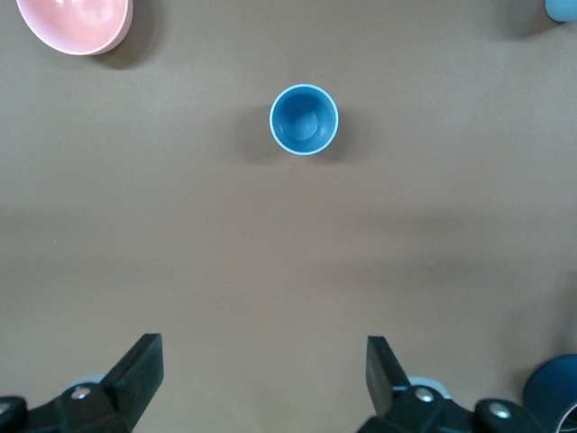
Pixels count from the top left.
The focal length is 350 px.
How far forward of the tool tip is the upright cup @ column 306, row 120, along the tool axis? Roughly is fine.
Approx. 0.35 meters
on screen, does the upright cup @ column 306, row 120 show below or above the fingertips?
Above
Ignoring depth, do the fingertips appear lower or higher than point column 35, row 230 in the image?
Lower
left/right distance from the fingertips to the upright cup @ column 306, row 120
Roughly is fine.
0.04 meters to the right
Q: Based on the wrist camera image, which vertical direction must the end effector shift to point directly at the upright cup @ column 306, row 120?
Up
